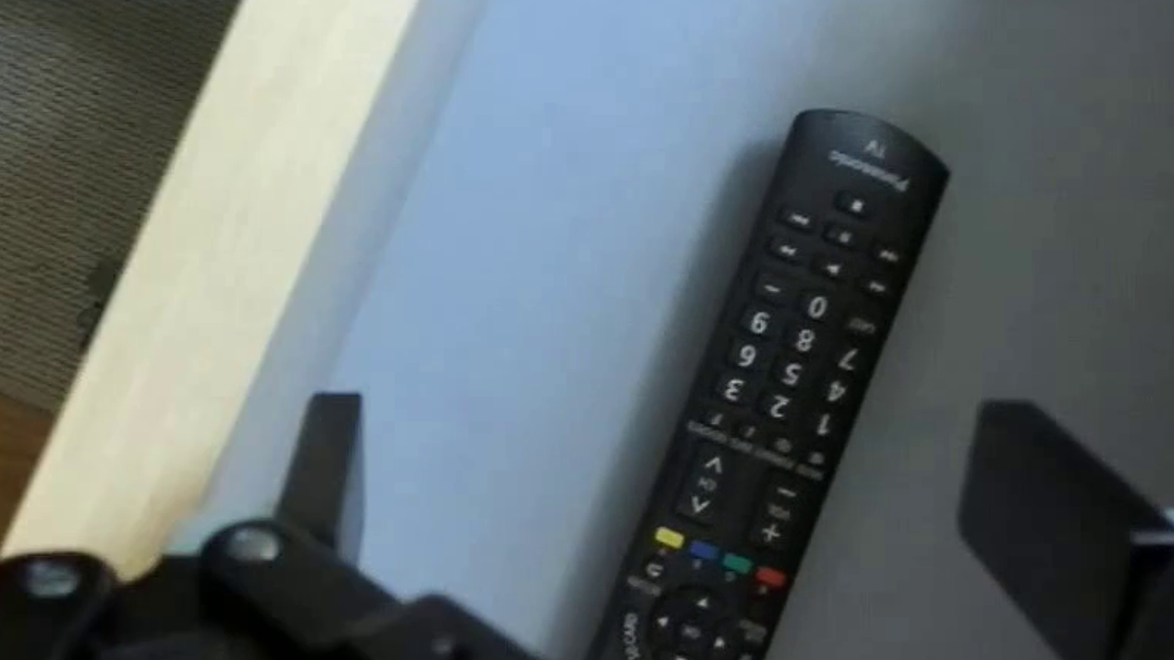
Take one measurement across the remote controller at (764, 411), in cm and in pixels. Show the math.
Actual size ~ 4.8 cm
Opposite edges: (694, 384), (847, 443)
Apparent size = sqrt((847 - 694)**2 + (443 - 384)**2) = 164 px
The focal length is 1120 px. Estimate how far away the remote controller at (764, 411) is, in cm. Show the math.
Distance from the camera = focal length * actual size / apparent size = 1120 * 4.8 / 164 = 32.8 cm
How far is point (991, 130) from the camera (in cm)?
36.2
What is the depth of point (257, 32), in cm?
16.6
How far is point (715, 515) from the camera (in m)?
0.33
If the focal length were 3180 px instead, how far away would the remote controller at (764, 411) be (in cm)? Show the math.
Distance from the camera = focal length * actual size / apparent size = 3180 * 4.8 / 164 = 93.1 cm
